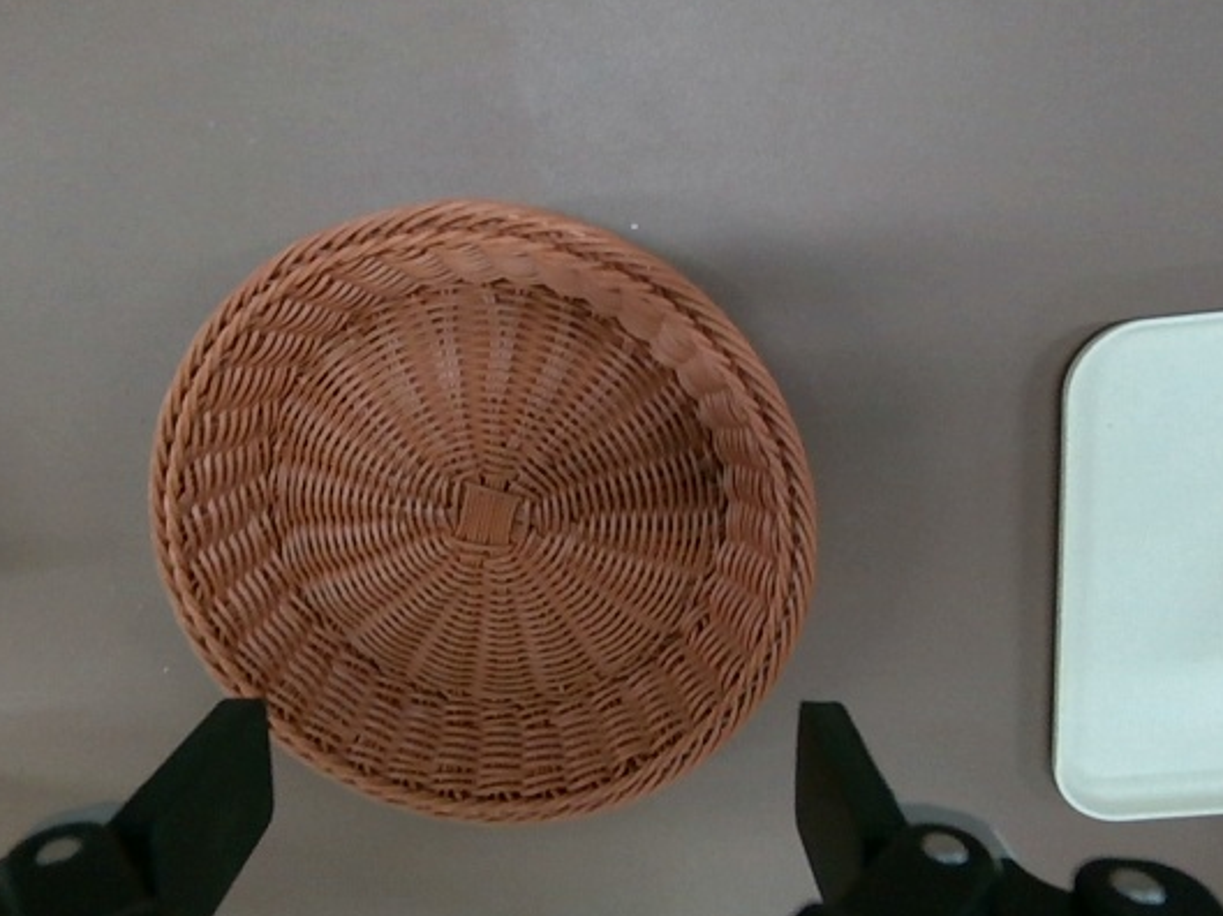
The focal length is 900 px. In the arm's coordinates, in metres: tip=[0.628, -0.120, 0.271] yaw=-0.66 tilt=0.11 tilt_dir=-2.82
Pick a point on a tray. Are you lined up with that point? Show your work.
Tray: pixel (1203, 556)
Spot straight below the gripper: (612, 396)
Gap right in the picture: about 0.286 m
Gap up in the picture: about -0.082 m
Picture right, in the arm's axes = (cos(yaw), sin(yaw)) = (cos(-0.66), sin(-0.66)) = (0.790, -0.613)
Picture up, in the arm's axes = (-sin(yaw), cos(yaw)) = (0.613, 0.790)
Move = gap right * picture right + gap up * picture up = 0.286 * (0.790, -0.613) + (-0.082) * (0.613, 0.790) = (0.176, -0.240) m
New position = tip + move = (0.628, -0.120) + (0.176, -0.240) = (0.804, -0.360) m
Length of the move = sqrt(0.176^2 + (-0.240)^2) = 0.298 m
Lined up (within 0.02 m)? 0.298 >= 0.02, so no
